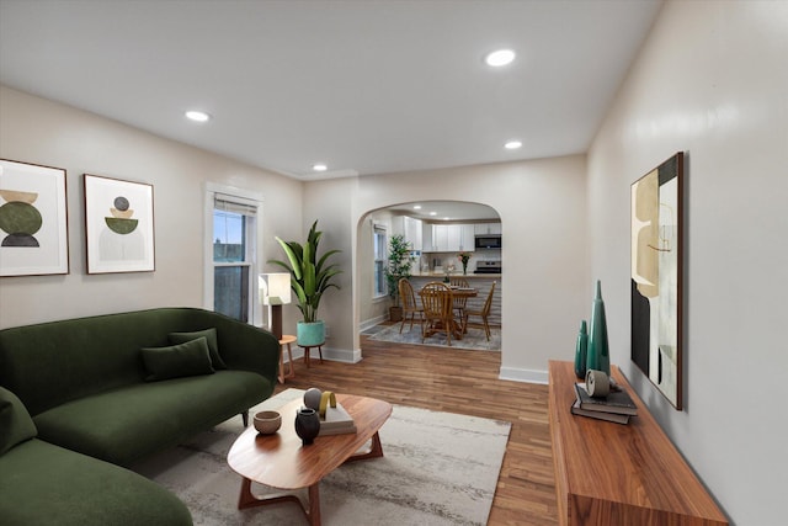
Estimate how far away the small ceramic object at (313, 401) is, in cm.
220.1
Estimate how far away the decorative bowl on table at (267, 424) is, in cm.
202.9
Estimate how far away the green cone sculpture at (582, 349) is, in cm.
207.0
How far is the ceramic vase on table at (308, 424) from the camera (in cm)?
192.2
